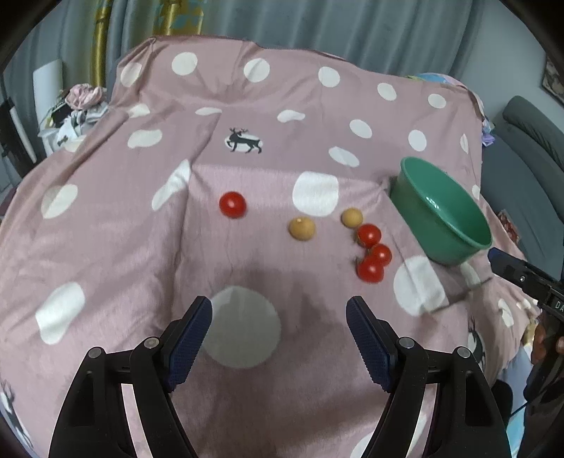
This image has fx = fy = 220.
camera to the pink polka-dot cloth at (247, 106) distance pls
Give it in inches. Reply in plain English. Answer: I'd estimate 18.7 inches.
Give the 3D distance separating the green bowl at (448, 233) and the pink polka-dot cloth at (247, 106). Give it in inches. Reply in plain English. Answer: About 20.3 inches apart.
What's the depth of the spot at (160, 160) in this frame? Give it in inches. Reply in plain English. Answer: It's 10.9 inches away.
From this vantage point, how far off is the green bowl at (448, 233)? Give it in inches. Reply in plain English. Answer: Its depth is about 8.4 inches.
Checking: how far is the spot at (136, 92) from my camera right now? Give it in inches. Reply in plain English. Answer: Roughly 14.1 inches from the viewpoint.
